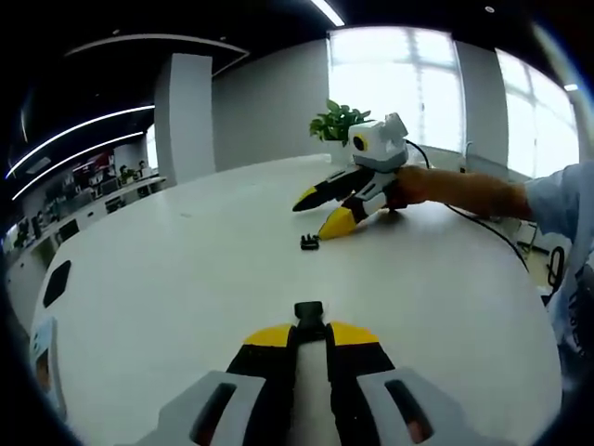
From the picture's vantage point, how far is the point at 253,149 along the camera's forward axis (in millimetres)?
2843

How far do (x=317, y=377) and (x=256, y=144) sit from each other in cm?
318.3

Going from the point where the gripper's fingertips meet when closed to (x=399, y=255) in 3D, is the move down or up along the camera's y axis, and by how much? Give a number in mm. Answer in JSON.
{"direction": "up", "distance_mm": 27}

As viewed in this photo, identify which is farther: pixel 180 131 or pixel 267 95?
pixel 267 95

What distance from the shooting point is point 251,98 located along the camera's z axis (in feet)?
8.212

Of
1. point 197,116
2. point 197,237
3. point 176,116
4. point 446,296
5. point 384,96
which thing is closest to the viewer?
point 446,296

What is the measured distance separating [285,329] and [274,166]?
0.982 m

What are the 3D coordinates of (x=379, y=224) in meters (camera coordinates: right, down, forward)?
(0.108, -0.015, 0.279)

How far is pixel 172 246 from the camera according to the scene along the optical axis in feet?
0.795

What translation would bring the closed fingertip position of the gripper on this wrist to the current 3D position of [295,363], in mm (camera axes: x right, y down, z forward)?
(-4, 28, -24)

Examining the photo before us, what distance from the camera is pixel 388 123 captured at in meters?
0.204

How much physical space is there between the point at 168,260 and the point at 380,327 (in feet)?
0.828

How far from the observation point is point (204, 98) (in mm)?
2271

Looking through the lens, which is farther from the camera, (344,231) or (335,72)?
(335,72)

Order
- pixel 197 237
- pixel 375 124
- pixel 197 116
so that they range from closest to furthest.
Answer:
pixel 375 124
pixel 197 237
pixel 197 116

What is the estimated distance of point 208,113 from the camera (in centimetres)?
245.3

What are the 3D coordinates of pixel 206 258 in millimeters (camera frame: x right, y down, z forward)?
(-121, 29, 214)

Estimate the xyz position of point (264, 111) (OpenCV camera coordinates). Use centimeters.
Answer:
(-64.3, -185.3, 250.5)

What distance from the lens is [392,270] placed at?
18.1 centimetres

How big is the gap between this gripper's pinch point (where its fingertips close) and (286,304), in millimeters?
30

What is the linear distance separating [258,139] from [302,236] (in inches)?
118.00

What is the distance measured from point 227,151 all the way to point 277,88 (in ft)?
4.760

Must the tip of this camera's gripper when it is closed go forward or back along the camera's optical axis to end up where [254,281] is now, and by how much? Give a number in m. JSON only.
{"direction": "forward", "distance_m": 0.054}

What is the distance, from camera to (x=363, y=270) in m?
0.185

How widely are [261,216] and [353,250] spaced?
0.174 metres

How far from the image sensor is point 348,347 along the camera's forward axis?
80 millimetres

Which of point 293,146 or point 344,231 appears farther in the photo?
point 293,146
